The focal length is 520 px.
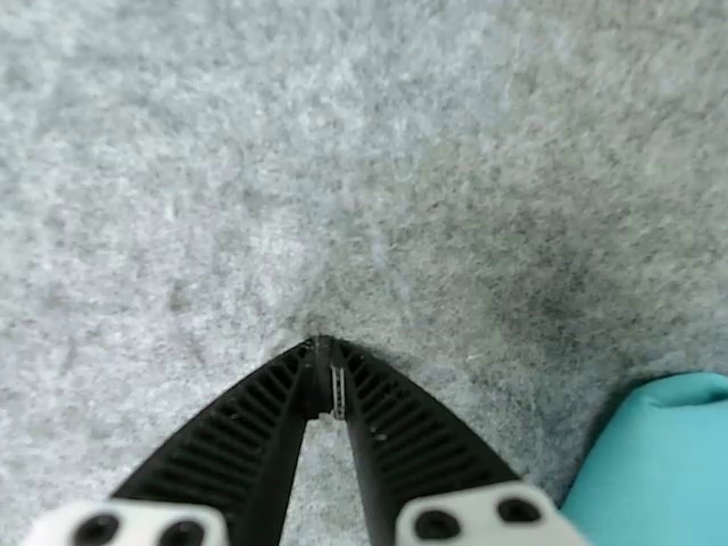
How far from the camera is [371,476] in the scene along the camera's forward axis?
8.6 cm

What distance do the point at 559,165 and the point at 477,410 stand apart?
0.059m

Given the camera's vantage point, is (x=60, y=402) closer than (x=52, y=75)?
No

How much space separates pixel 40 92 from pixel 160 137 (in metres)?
0.023

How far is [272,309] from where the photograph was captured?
113mm

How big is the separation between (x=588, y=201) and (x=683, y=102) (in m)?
0.024

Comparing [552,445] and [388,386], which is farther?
[552,445]

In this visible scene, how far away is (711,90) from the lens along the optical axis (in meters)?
0.097

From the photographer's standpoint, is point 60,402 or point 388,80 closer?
point 388,80

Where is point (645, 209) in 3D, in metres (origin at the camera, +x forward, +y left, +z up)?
(0.106, -0.060, 0.012)

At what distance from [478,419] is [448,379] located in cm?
1.4

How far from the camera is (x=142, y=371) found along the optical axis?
0.118 metres

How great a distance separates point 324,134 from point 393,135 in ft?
0.043

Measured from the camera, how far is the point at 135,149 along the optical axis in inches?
3.95

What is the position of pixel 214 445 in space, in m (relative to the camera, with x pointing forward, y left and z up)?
(0.090, 0.024, -0.031)

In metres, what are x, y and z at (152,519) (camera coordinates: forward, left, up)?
(0.072, 0.028, -0.035)

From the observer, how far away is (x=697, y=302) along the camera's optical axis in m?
0.114

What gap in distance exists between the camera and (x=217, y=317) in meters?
0.114

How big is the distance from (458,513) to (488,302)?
0.166ft

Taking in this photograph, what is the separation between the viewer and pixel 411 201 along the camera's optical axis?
105 millimetres

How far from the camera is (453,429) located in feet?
0.303
